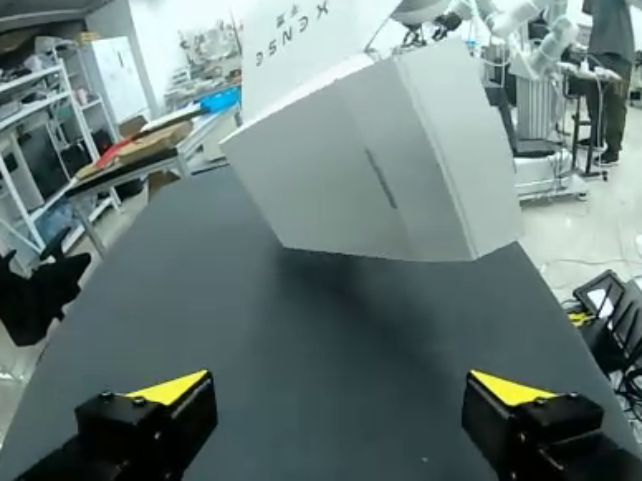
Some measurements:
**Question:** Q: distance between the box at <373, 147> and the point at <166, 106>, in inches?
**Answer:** 177.7 inches

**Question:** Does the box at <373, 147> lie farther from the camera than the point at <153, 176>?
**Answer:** No

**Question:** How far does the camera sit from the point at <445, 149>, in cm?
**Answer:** 17.9 centimetres

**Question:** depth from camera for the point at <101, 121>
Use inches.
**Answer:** 117.4 inches

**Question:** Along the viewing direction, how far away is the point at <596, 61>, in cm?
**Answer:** 136.1 centimetres

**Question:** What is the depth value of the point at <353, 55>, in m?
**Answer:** 0.218 metres

